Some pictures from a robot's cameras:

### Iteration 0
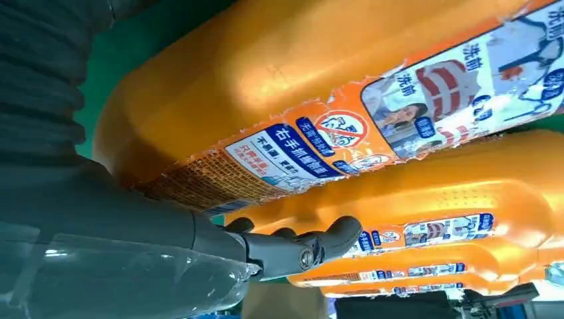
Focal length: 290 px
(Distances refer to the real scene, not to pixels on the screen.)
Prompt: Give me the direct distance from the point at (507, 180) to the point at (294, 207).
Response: 12.4 cm


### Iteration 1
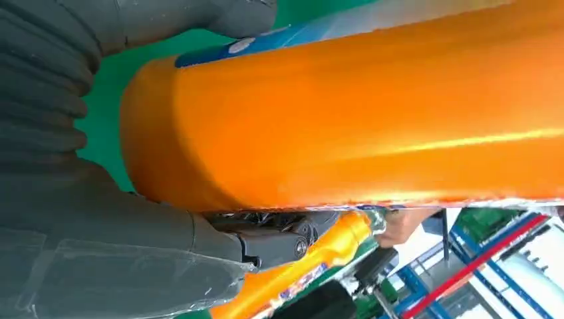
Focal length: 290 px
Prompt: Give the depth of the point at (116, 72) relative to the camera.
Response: 17.6 cm

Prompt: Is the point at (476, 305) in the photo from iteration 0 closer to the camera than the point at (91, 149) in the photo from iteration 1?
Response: nope

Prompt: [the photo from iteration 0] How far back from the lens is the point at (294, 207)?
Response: 19.8 cm


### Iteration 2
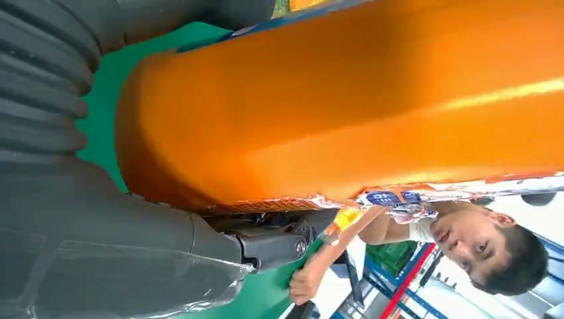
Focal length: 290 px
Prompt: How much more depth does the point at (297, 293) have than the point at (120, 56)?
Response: 45.6 cm

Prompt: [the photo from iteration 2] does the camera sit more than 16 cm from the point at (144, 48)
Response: yep

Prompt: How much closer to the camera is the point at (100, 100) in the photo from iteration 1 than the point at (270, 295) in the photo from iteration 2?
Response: 45.7 cm

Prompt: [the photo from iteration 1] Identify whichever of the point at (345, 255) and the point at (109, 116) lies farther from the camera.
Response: the point at (345, 255)

